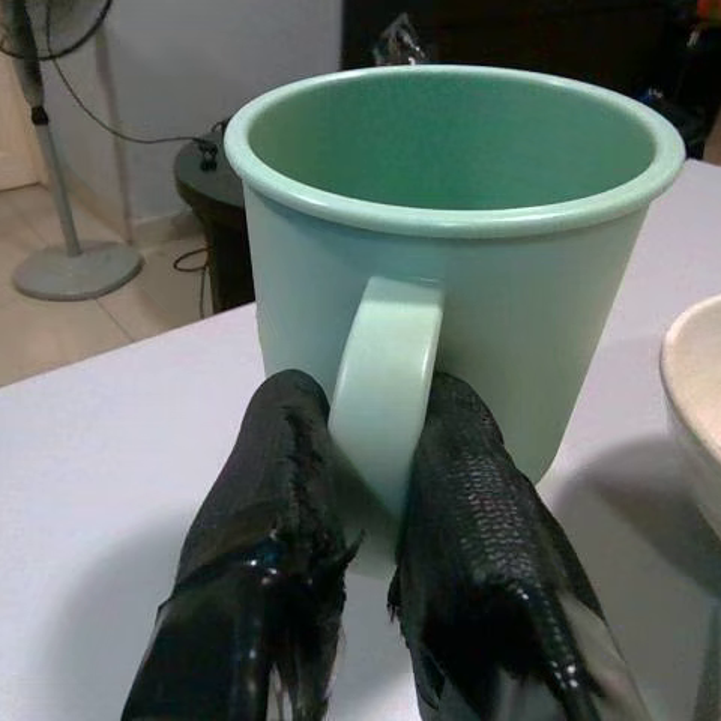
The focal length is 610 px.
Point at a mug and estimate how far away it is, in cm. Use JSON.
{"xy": [449, 256], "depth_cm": 8.1}
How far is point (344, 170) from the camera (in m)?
0.152
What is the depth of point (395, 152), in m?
0.152
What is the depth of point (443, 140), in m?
0.148
